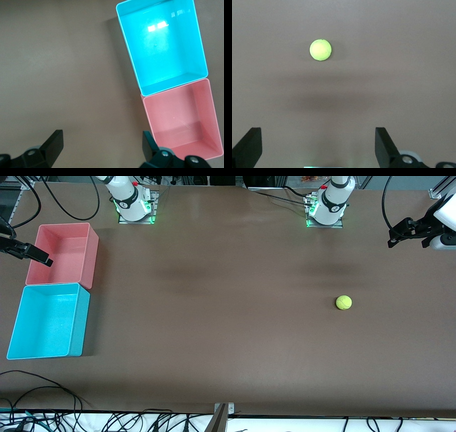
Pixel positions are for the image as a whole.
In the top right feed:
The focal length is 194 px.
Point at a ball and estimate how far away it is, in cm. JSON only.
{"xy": [320, 49], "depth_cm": 56.9}
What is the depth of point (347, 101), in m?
0.65
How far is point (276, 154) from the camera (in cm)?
69.2
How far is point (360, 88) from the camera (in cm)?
64.1
